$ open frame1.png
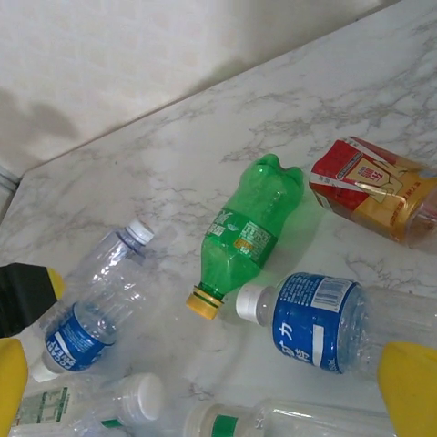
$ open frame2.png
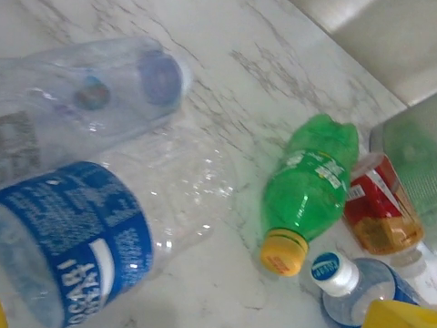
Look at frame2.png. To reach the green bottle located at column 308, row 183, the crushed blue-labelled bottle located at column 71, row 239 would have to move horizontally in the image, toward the right.
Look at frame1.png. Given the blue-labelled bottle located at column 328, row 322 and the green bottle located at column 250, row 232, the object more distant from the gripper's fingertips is the green bottle.
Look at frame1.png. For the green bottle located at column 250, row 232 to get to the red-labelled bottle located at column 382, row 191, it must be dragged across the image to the right.
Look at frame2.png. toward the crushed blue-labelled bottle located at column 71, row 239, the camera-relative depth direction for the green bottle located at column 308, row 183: closer
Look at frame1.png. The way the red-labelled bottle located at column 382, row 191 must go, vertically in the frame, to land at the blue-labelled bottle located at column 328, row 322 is down.
